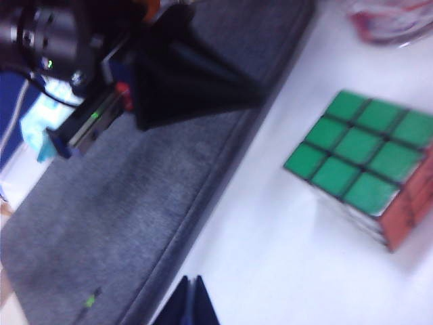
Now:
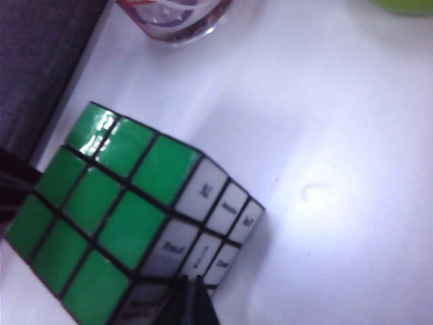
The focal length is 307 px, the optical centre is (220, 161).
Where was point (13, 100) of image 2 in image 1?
hidden
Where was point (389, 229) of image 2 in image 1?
out of view
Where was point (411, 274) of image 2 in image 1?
out of view
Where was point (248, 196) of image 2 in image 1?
out of view
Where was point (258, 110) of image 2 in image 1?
out of view
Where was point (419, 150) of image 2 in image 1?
out of view
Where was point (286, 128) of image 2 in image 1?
out of view
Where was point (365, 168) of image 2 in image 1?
out of view
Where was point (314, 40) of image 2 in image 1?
out of view
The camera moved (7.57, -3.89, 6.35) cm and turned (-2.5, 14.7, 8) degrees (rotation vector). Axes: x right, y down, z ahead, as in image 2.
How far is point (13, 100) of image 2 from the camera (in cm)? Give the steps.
In image 1: hidden, so can't triangulate
Estimated depth ≈ 20.8 cm
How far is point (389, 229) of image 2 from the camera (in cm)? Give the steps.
In image 1: out of view, so can't triangulate
Estimated depth ≈ 10.9 cm
